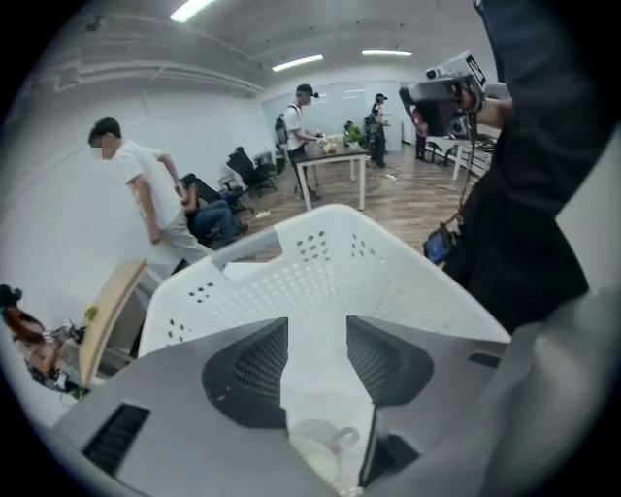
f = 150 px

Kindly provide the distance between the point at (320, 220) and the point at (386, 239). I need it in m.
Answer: 0.08 metres
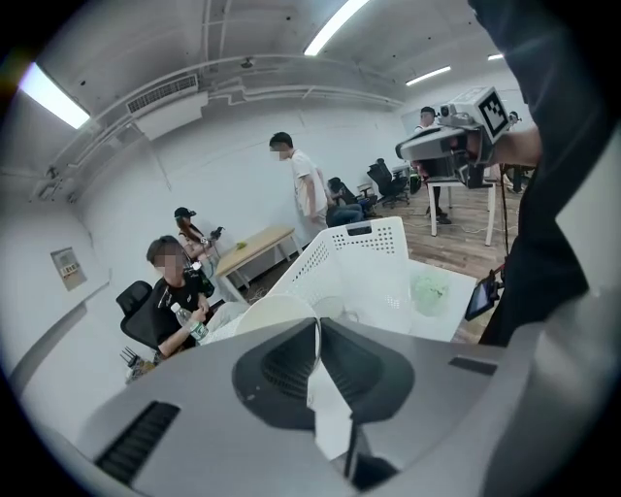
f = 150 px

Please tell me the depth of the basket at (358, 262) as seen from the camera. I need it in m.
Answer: 0.49 metres
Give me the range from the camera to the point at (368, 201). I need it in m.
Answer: 2.70 metres
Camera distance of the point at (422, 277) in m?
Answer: 0.36 metres
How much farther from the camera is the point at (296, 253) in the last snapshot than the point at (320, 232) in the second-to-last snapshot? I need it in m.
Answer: 2.65 metres
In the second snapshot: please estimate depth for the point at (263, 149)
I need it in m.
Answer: 2.17 metres
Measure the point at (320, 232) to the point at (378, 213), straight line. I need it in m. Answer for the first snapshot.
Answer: 1.88 metres
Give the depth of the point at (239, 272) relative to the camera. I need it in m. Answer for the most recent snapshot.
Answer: 2.26 metres
